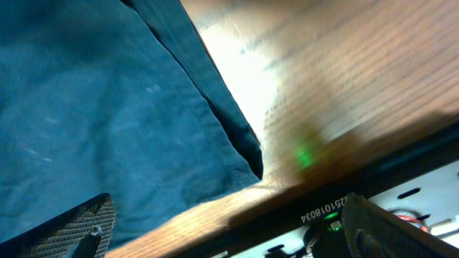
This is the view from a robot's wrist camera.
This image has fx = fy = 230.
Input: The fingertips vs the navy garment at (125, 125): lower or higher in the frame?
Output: Lower.
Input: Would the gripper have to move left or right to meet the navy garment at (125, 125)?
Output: Left.
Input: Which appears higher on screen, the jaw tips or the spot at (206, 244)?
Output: The jaw tips.
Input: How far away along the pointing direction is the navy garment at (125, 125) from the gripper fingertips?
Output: 0.066 meters.
